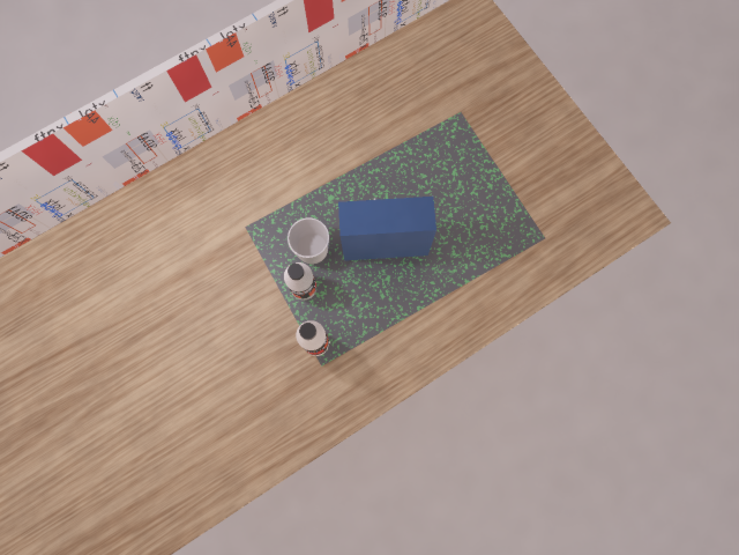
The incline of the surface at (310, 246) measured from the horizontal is 0°.
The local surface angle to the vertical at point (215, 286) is 90°.
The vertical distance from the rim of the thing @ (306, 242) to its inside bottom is 7.4 centimeters.
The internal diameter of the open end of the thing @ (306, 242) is 7.7 centimeters.
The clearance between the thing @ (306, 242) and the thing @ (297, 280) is 1.5 centimeters.
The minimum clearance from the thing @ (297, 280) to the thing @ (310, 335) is 6.5 centimeters.
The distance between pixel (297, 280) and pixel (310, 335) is 12.4 centimeters.
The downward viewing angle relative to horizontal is 77°.
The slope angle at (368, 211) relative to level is 0°.
